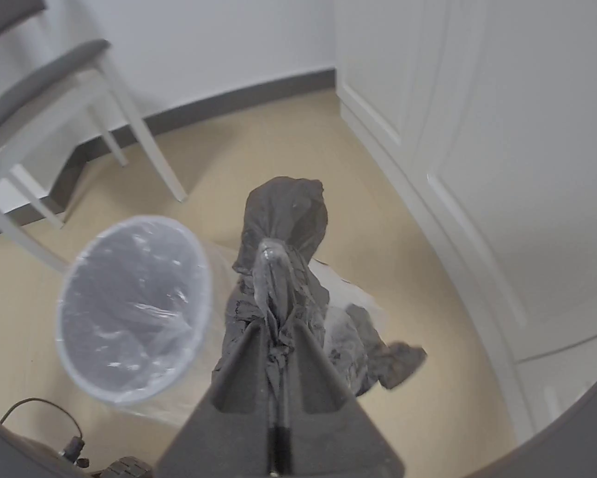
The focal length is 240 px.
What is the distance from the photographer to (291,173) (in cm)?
63.8

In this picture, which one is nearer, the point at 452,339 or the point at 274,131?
the point at 452,339

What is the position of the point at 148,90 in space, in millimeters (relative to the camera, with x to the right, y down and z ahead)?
(-530, -508, 640)

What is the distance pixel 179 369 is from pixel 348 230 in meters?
0.429

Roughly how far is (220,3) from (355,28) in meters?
0.434

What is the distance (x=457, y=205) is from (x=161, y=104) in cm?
94.5

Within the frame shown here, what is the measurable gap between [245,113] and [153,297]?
745 millimetres

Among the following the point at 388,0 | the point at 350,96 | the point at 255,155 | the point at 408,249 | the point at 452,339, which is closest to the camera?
the point at 388,0

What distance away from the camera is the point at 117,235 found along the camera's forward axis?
283mm

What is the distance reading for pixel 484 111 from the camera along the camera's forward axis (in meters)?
0.240

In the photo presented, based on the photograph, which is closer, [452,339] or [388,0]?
[388,0]

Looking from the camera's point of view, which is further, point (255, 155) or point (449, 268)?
point (255, 155)

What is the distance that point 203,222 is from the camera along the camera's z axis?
1.884 feet

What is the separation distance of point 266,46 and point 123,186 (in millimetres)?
689

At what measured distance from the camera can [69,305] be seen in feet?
0.770

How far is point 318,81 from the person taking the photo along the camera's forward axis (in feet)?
2.638

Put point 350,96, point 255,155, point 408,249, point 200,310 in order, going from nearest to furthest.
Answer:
point 200,310
point 408,249
point 350,96
point 255,155

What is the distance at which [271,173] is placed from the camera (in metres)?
0.643

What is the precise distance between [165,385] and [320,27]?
0.981m

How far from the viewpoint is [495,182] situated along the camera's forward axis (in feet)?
0.888

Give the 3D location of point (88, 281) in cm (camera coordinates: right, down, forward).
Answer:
(-29.3, 7.3, 26.8)

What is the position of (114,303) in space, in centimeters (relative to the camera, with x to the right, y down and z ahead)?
(-27.6, 10.9, 30.6)

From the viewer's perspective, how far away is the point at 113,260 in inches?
11.54
